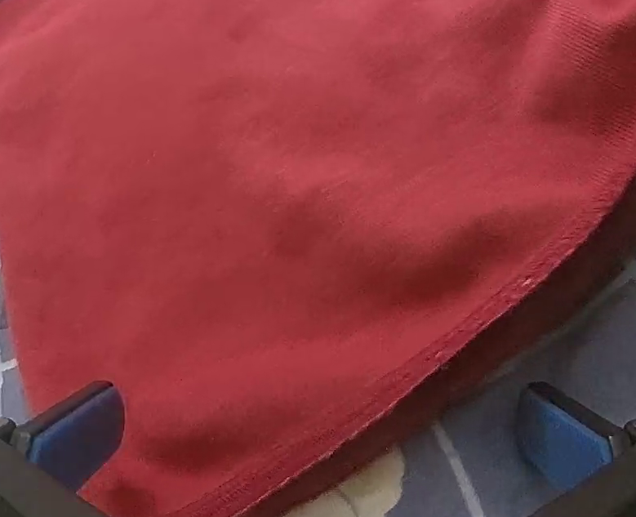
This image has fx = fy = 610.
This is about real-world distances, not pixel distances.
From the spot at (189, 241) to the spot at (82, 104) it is 9cm.
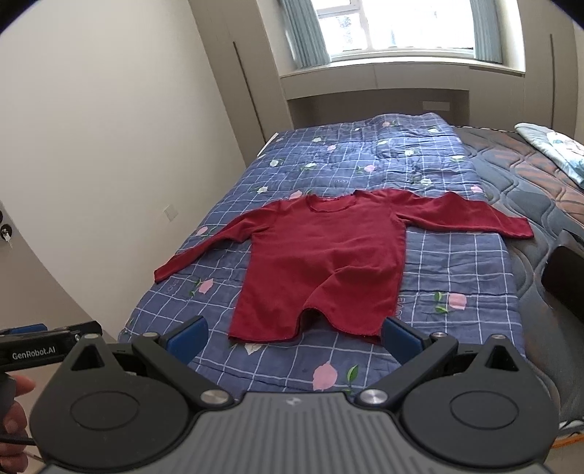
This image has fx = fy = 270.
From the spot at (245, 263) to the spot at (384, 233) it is 37cm.
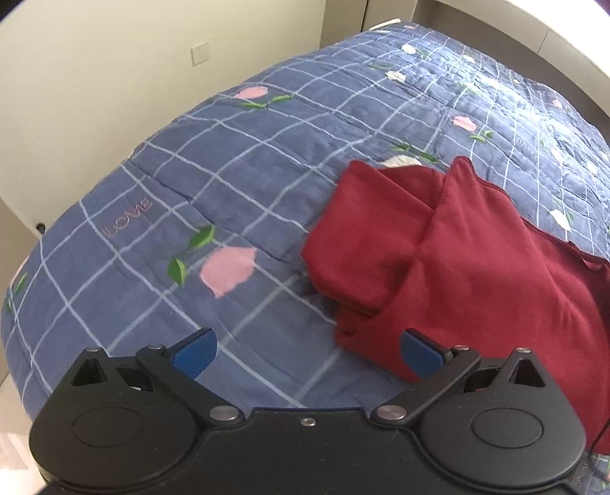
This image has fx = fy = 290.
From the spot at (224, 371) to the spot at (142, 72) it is 110cm.
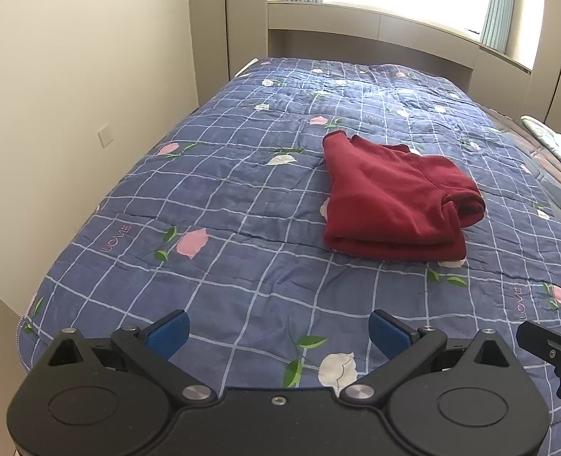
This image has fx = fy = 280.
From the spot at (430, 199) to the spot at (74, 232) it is 135cm.
